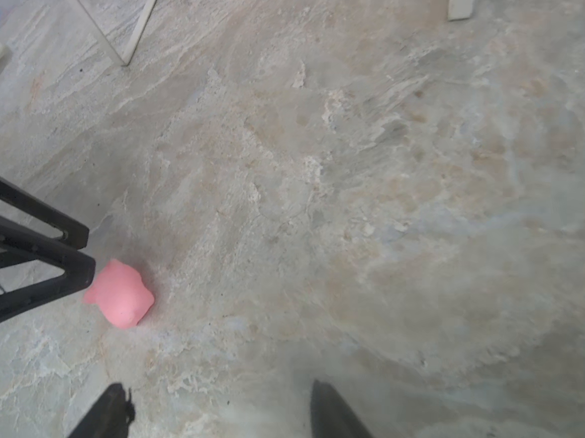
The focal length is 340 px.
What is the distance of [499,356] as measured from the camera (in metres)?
0.173

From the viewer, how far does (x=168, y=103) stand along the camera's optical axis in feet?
0.910

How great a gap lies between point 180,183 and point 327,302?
133mm

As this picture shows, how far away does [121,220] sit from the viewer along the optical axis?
242mm

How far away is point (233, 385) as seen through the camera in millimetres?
186

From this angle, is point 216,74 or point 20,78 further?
point 20,78

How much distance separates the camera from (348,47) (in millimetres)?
256

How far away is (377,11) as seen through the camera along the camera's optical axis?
0.860 ft

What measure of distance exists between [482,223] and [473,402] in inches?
3.11

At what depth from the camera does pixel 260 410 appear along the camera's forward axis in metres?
0.179

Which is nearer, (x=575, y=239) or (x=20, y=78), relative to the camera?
(x=575, y=239)

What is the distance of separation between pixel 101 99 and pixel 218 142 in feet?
0.504

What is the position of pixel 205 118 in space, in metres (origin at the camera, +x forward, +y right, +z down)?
(0.261, -0.071, -0.076)

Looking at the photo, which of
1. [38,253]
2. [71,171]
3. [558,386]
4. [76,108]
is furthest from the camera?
[76,108]

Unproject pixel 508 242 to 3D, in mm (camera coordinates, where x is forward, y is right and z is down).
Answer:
(190, 100, 10)

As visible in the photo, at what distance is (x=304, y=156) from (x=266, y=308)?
0.096 m

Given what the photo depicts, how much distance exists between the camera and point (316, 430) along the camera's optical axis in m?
0.164

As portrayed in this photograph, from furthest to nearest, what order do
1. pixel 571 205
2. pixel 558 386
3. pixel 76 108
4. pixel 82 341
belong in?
pixel 76 108 > pixel 82 341 > pixel 571 205 > pixel 558 386

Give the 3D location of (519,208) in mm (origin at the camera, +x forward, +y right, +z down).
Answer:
(195, 108, -5)

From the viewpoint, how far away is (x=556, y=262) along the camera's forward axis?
0.602ft

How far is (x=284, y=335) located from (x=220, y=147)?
134 millimetres

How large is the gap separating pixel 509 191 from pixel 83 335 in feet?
0.880

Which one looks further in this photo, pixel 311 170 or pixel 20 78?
pixel 20 78
